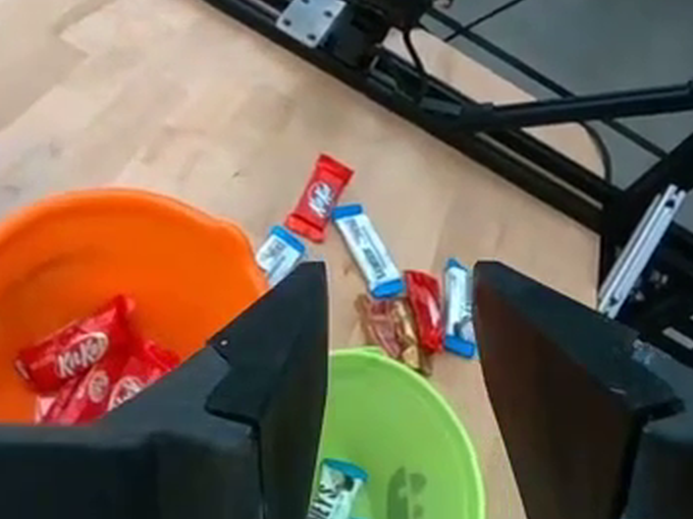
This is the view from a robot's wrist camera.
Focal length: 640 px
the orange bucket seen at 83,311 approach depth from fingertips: 27cm
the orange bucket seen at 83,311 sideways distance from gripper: 18cm to the left
